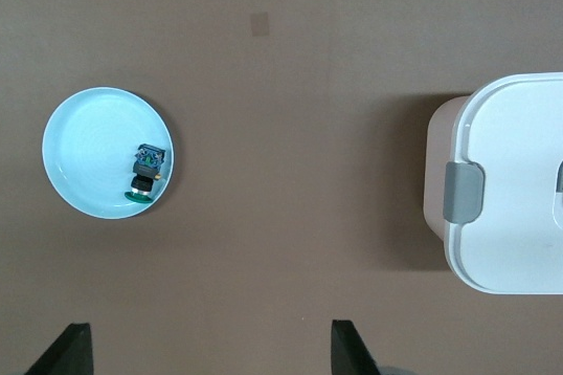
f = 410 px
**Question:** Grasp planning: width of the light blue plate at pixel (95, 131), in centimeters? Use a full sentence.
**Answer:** The light blue plate at pixel (95, 131) measures 18.6 cm across.

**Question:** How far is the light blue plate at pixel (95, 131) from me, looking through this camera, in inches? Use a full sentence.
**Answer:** The distance between the lens and the light blue plate at pixel (95, 131) is 22.6 in.

